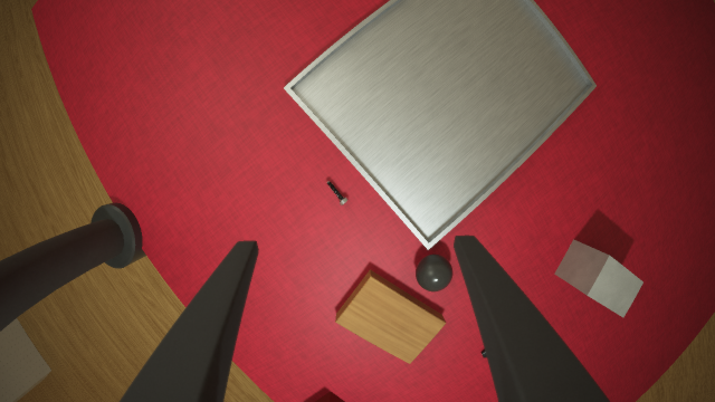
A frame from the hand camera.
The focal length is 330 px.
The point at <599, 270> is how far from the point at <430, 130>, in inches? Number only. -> 10.2
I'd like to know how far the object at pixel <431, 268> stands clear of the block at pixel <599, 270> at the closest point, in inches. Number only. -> 6.2
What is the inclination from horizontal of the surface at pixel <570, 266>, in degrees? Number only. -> 90
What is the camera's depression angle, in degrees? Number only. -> 82
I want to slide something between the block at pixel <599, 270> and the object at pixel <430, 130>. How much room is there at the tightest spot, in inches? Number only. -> 5.5
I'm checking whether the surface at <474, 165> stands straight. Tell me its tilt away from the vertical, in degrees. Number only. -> 90
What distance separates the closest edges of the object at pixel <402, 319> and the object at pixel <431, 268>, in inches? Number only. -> 0.8
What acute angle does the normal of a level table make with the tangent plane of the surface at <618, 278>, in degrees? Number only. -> 90
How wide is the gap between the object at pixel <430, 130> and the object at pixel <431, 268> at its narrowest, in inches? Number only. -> 0.2
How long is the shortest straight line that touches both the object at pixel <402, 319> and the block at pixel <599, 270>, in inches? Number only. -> 6.5
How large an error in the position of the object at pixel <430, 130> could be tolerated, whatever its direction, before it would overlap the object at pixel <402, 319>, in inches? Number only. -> 2.3
